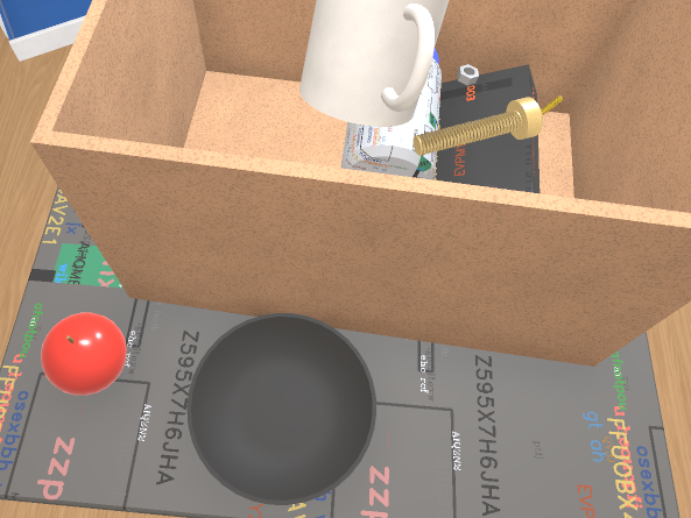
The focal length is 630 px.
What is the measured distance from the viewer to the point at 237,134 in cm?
59.1

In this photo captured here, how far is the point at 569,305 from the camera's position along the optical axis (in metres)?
0.420

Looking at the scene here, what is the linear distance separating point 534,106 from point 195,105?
1.036 ft

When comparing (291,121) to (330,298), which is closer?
(330,298)

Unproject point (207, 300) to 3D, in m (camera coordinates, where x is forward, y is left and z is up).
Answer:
(0.499, 0.110, -0.034)

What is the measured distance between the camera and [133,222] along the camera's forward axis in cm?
38.9

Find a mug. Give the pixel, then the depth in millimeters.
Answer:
[373,34], 394 millimeters

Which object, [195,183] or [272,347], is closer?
[195,183]

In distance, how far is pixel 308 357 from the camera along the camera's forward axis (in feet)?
1.635

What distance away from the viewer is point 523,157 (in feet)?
1.654

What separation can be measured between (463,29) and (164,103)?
0.861ft

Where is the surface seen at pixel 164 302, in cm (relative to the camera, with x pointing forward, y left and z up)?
(51.5, 15.0, -3.6)

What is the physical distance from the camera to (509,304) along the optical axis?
0.430 m

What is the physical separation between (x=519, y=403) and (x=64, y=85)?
0.393 metres

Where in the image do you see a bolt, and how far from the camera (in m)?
[514,121], 0.476 m

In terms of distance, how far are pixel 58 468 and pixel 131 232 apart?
0.194 meters

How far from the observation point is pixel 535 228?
0.338 m

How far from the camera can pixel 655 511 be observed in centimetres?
47.5

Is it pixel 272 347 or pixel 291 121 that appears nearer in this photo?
pixel 272 347

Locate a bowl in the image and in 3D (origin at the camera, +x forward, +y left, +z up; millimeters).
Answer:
(281, 409), at (483, 49, -114)
